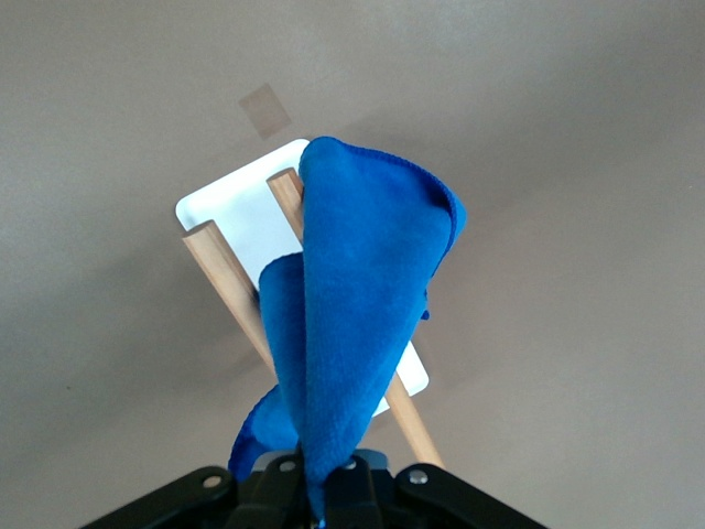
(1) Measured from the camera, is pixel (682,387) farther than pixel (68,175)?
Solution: Yep.
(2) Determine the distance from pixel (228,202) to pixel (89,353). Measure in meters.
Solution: 0.155
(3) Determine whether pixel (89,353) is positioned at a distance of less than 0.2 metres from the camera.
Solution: Nope.
